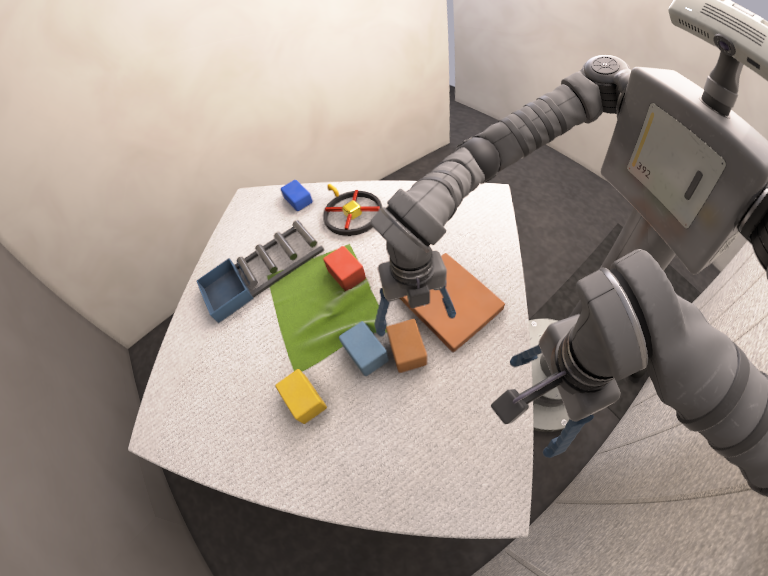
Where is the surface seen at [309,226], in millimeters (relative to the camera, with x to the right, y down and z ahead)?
(-241, -199, 1067)

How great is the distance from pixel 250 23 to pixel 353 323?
4.514ft

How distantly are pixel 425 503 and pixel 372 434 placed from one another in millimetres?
191

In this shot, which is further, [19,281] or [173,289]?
[173,289]

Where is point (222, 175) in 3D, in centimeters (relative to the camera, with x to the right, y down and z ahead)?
(-82.6, -57.6, 153.3)

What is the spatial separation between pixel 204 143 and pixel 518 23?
2.247 metres

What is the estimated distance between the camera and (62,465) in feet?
2.271

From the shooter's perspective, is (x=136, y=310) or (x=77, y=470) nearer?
(x=77, y=470)

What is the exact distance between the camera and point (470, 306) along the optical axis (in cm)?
80.4

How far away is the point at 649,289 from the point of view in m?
0.171

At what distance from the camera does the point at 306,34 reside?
4.204ft

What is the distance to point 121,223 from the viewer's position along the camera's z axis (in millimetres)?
1294

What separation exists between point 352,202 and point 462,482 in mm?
845

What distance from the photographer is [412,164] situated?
7.690 ft

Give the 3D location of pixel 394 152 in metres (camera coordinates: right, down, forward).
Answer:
(0.072, -0.924, 2.184)

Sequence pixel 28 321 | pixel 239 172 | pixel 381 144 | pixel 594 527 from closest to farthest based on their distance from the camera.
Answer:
1. pixel 594 527
2. pixel 28 321
3. pixel 239 172
4. pixel 381 144

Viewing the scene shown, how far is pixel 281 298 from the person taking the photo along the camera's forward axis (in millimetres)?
919

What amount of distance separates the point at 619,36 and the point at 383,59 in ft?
4.863

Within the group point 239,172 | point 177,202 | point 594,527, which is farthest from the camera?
point 239,172

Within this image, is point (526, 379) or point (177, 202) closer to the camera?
point (526, 379)

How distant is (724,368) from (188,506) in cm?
186.8

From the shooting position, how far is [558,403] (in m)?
1.228

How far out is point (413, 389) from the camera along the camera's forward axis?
2.420 ft
